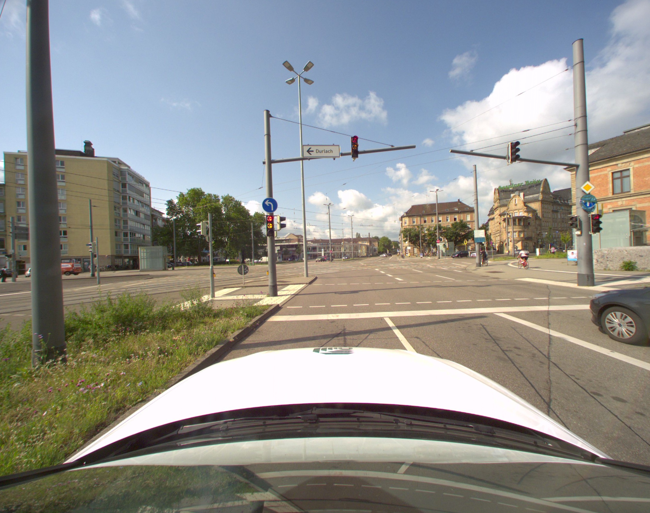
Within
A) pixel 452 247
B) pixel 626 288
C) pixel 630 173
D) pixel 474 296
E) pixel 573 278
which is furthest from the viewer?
pixel 452 247

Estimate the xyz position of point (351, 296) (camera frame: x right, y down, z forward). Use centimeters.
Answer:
(86, 156, 928)

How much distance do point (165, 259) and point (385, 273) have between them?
41.8m

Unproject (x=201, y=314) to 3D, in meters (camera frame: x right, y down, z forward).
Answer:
(-3.21, 1.47, 6.11)

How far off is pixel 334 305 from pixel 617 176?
4216 centimetres

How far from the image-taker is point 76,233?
48051 mm

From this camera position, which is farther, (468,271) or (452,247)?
(452,247)

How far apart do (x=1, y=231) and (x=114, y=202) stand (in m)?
17.8

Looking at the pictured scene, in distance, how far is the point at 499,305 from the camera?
23.6 ft

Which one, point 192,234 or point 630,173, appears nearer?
point 630,173

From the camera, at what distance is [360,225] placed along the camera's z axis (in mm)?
33298

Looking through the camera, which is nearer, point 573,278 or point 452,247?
point 573,278

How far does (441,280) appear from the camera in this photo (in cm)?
1468

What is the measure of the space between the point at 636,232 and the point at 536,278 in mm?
14421

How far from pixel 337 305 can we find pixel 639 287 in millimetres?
6174

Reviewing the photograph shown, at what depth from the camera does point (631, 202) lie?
82.7 feet

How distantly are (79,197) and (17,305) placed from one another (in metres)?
55.0

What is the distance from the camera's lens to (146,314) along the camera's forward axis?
17.3ft

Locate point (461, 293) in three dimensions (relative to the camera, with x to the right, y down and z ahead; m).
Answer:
(5.09, 1.49, 9.43)

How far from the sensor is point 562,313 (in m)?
6.12

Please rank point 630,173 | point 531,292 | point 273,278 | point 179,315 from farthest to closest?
point 630,173
point 273,278
point 531,292
point 179,315

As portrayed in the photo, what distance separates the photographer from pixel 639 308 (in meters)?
3.89

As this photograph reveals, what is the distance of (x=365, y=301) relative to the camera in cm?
811
